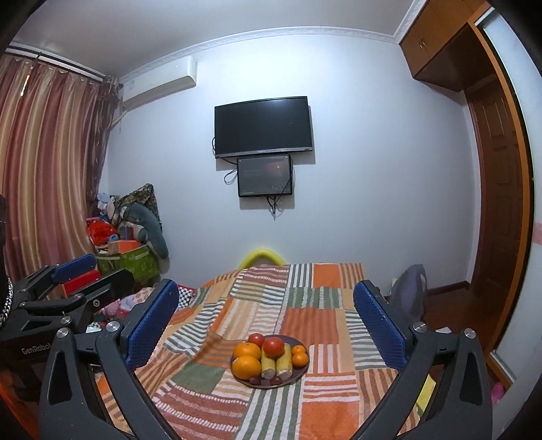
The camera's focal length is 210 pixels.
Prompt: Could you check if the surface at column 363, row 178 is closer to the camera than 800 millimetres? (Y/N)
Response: N

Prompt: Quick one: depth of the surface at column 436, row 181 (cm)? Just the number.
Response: 131.8

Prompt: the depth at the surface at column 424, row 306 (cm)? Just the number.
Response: 117.6

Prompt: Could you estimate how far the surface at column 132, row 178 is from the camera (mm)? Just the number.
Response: 1720

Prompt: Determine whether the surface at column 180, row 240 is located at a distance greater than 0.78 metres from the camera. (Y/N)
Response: Y

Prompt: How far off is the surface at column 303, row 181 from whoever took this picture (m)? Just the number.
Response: 1.503

